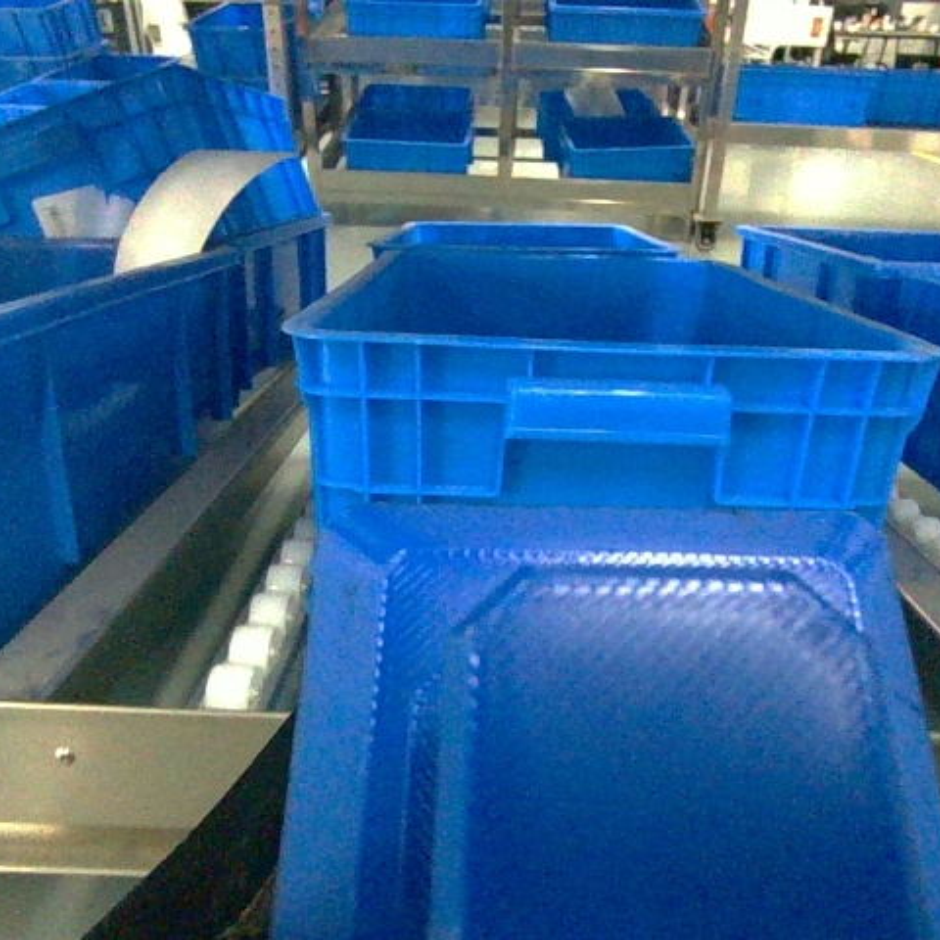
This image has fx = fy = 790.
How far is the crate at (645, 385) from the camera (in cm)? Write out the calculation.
Physical span ≈ 30.2 cm
Edges: (302, 385), (931, 385)
Apparent span = 931 − 302 = 629 px
Distance from the camera = focal length × physical span / apparent span = 790 × 30.2 / 629 = 37.9 cm
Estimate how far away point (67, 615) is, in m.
0.406
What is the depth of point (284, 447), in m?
0.739
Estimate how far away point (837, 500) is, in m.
0.401
